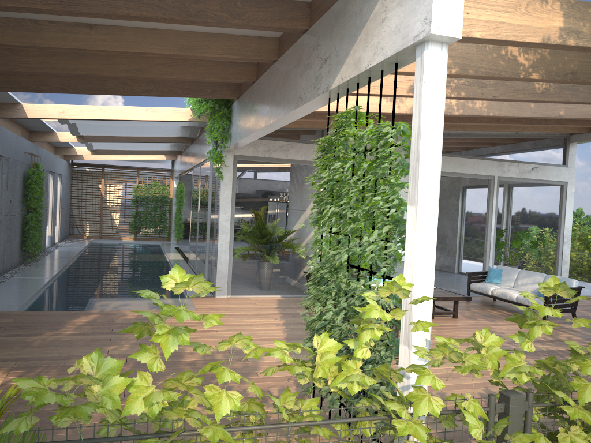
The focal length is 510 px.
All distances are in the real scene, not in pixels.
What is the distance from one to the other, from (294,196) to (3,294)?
17.6 feet

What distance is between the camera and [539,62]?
5687mm

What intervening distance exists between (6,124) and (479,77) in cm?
981

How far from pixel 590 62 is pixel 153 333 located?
235 inches

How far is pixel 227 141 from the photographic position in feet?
27.9

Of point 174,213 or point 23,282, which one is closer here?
point 23,282

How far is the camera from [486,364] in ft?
8.43

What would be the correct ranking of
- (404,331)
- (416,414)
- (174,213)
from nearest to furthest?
(416,414)
(404,331)
(174,213)

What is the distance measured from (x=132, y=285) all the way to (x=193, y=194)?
155 inches

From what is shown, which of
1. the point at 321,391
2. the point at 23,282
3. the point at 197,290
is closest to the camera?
the point at 197,290

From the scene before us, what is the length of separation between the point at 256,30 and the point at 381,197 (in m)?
3.17

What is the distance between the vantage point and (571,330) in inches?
324

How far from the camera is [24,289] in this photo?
366 inches

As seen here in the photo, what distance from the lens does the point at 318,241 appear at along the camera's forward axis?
4.57 m

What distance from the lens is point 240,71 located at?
6880 mm

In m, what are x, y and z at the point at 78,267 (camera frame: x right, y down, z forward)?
(-5.51, 1.18, 13.00)

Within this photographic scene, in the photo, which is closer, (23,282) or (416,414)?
(416,414)

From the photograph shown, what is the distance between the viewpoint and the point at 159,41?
18.0ft

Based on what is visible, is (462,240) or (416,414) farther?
(462,240)

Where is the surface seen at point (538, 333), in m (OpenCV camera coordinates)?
(1.16, 0.54, 2.45)

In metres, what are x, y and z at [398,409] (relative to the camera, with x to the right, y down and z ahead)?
(0.44, 0.81, 2.21)

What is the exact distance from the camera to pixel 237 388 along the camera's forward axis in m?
4.85

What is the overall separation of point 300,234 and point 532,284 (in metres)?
4.43
